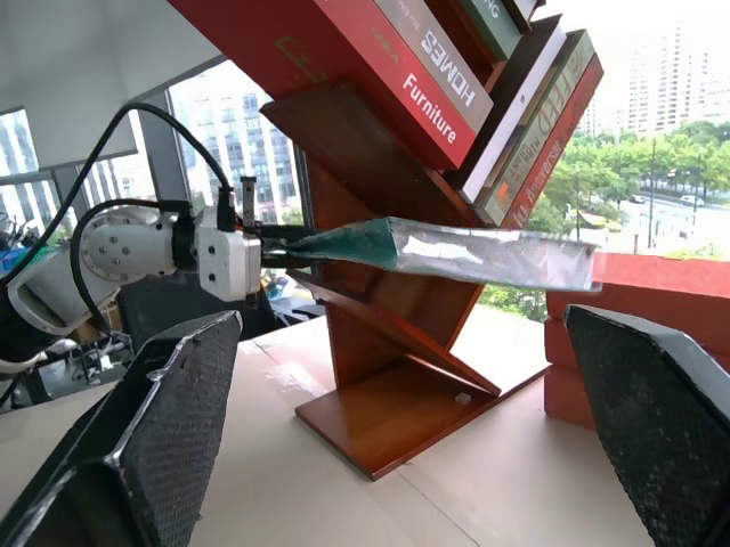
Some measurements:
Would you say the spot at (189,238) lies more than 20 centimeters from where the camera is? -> yes
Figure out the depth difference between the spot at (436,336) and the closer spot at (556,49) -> 14.9 centimeters
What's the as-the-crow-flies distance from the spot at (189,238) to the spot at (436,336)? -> 26.9 centimeters
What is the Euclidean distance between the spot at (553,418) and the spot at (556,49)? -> 34.9 centimeters
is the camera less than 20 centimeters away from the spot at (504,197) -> no
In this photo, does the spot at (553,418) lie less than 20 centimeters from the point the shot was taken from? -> no
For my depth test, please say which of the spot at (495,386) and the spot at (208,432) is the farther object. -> the spot at (495,386)
